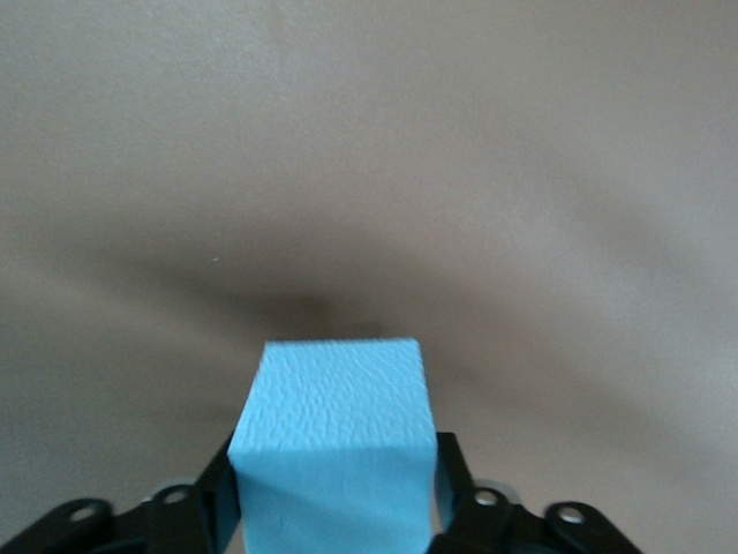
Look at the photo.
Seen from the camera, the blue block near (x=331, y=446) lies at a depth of 5.0 in.
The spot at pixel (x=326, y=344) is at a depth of 6.8 in.
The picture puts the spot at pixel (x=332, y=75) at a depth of 7.0 in.
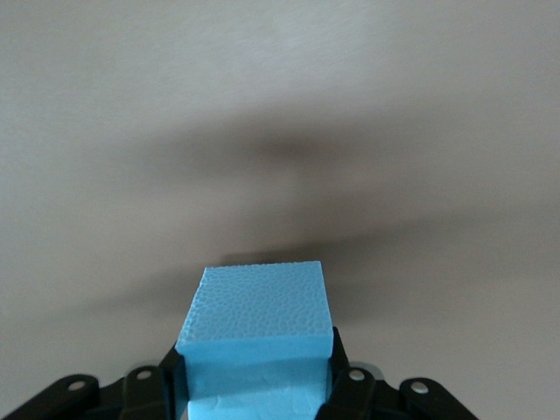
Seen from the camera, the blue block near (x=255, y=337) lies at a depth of 4.8 in.
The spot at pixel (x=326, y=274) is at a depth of 8.2 in.
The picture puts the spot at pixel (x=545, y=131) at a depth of 7.0 in.
